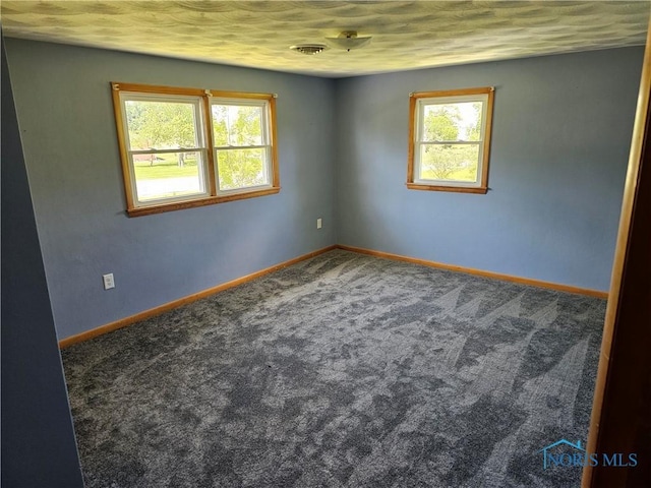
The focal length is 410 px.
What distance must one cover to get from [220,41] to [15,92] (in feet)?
4.65

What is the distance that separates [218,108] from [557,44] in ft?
10.1

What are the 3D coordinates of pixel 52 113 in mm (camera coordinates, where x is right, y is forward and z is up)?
(-1981, 2967, 948)

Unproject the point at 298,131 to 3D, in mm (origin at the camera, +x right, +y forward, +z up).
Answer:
(-329, 4992, 1372)

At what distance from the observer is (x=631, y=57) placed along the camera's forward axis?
3.49 m

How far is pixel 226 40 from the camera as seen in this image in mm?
2850

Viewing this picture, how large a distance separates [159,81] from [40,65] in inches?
34.6

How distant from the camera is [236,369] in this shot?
9.50ft

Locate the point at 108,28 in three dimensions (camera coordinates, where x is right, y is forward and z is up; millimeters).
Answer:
(-1311, 2469, 1298)

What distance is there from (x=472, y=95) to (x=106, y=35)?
3.44 metres

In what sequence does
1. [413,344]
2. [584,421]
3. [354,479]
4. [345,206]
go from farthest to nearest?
[345,206], [413,344], [584,421], [354,479]

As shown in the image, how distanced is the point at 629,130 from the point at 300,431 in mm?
3741

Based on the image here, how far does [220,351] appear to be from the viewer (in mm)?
3145

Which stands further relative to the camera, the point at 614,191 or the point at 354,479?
the point at 614,191

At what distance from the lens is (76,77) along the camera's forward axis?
3045 millimetres

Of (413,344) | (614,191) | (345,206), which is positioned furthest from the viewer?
(345,206)

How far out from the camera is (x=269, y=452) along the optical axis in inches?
83.4

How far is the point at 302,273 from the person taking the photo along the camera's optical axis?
4875 millimetres

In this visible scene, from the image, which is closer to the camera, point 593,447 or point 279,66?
point 593,447

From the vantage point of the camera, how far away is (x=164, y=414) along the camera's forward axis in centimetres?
244

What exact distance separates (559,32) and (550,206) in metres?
1.85

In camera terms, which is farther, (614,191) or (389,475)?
(614,191)

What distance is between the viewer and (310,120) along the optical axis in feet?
16.8
